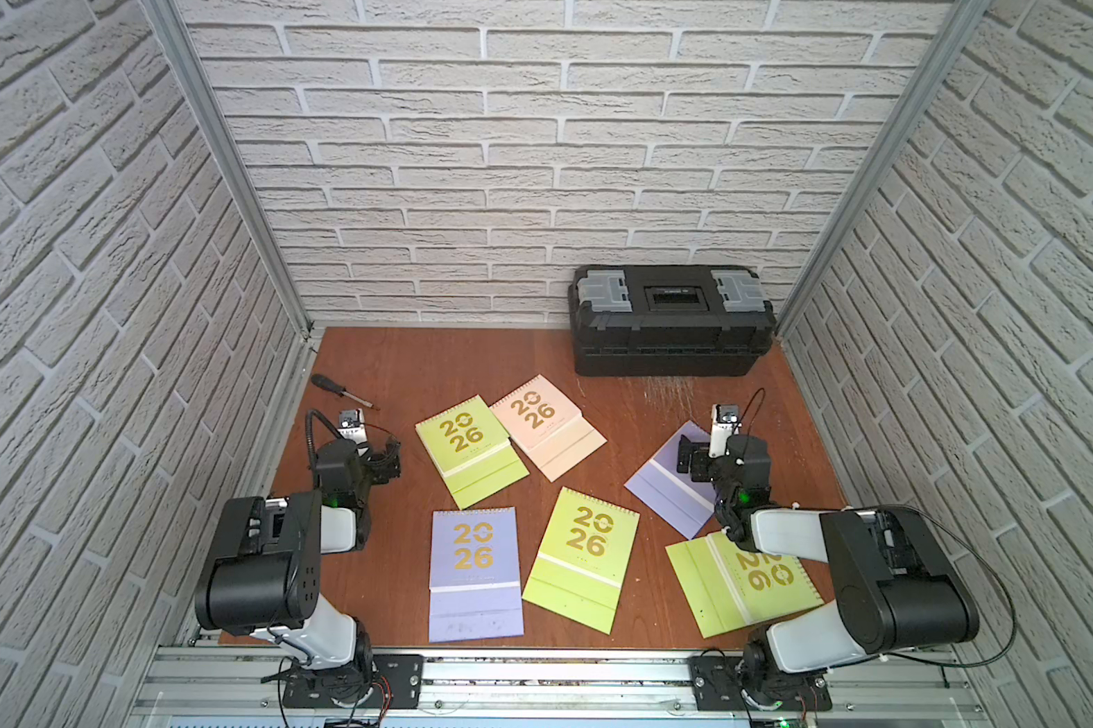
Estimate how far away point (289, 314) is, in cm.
121.5
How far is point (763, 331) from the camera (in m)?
1.018
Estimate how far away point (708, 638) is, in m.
0.804
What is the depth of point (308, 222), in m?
1.060
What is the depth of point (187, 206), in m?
0.833
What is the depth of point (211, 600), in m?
0.450
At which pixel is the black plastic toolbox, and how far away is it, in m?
(626, 319), 1.014 m
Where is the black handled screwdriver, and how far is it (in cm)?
(323, 383), 110.9 cm
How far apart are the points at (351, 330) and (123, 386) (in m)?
0.568
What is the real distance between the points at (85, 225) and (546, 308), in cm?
85.9
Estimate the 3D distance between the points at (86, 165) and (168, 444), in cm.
40.6
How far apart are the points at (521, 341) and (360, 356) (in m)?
0.380
